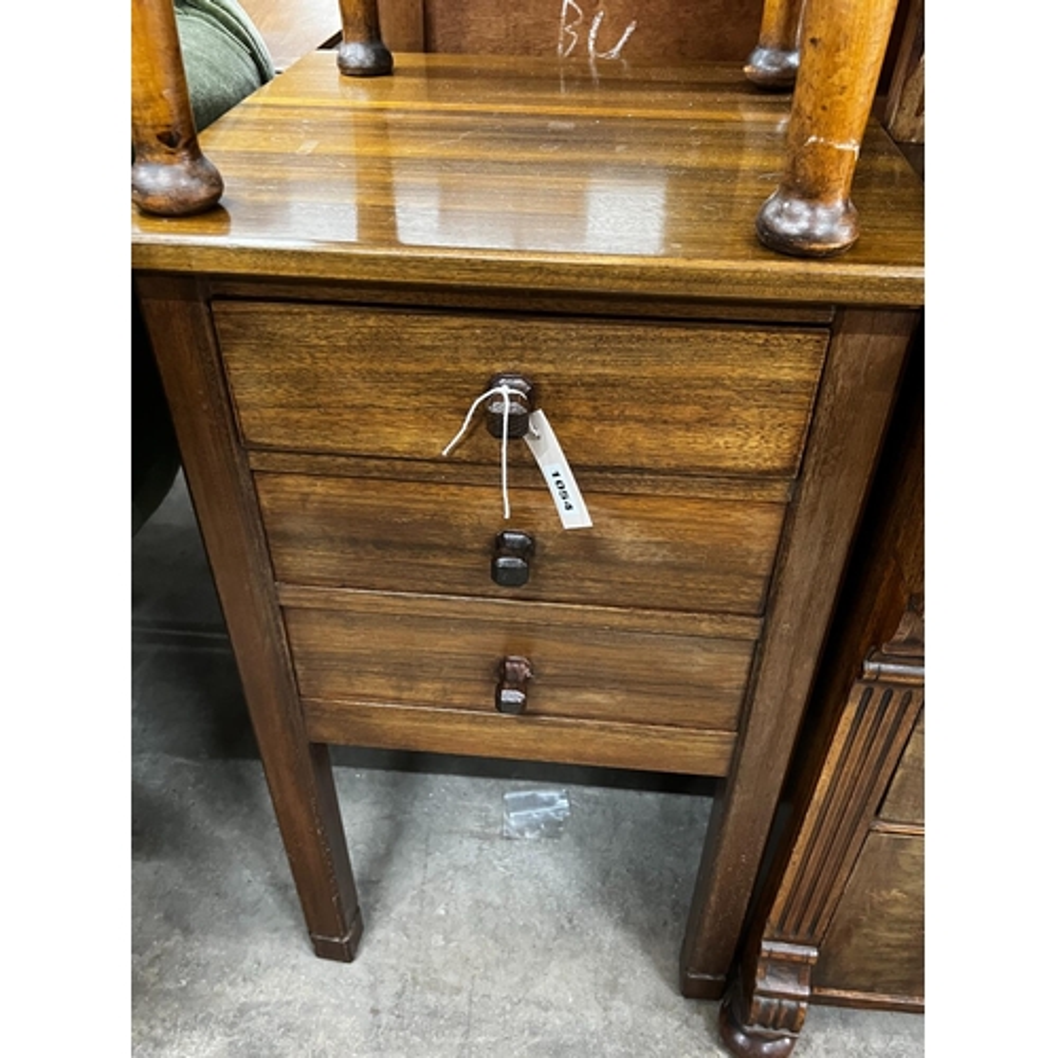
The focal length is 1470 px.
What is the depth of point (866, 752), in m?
1.096
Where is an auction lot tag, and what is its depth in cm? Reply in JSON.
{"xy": [557, 472], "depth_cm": 95.7}
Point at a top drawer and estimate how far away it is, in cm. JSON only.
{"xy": [561, 360], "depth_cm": 92.5}
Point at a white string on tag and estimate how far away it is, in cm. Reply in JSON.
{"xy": [504, 445], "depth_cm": 92.9}
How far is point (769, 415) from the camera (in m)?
0.933
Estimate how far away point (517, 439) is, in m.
0.955
